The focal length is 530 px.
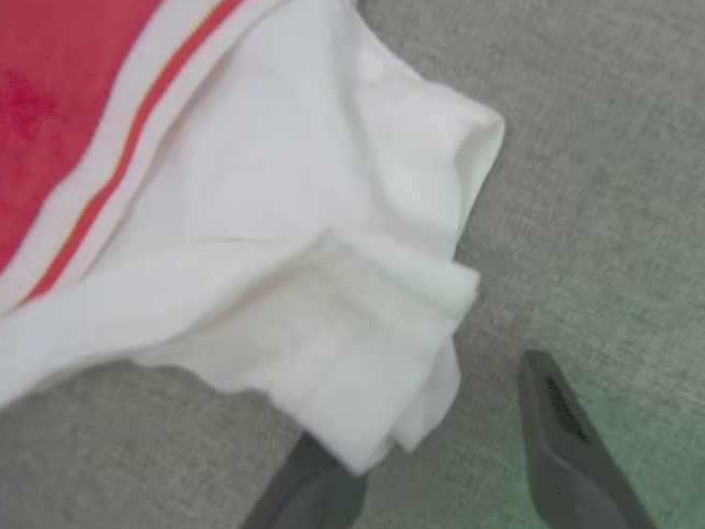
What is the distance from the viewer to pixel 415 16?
11.6 centimetres

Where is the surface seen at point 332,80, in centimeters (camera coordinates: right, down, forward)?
(-0.3, -3.5, 10.3)

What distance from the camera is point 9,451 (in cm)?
13.3

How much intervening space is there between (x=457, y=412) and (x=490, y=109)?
6.2 centimetres

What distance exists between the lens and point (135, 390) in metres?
0.13

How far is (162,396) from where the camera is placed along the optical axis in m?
0.12

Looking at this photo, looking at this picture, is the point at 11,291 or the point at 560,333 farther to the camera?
the point at 11,291

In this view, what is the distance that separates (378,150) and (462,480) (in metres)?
0.07

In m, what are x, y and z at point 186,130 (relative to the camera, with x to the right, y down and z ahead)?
(-0.033, -0.027, 0.114)

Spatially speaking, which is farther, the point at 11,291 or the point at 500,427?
the point at 11,291

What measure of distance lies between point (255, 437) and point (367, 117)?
71 mm

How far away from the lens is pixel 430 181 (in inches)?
4.03

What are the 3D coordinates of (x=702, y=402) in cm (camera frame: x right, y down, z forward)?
(6.8, 2.7, 9.4)

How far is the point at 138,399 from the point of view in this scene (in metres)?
0.12

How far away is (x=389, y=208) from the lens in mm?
101

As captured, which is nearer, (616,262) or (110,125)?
(616,262)

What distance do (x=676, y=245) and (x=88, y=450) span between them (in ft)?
0.44

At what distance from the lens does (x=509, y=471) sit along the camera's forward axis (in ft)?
0.34

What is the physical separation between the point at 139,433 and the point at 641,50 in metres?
0.14

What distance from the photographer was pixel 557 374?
9.1 centimetres

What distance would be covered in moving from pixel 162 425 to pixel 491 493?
2.87 inches
